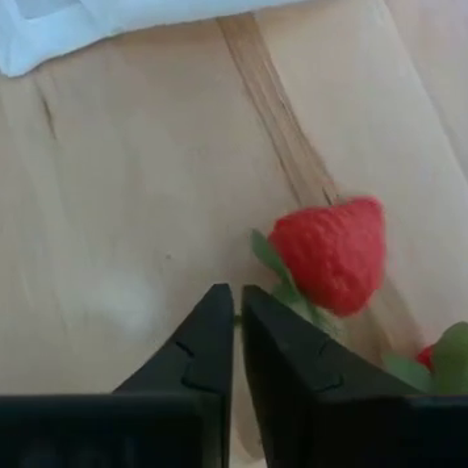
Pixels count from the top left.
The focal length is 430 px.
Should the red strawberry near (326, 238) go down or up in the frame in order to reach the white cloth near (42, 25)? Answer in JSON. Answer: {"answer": "up"}
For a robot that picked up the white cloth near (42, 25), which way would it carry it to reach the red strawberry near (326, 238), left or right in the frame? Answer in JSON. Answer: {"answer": "right"}
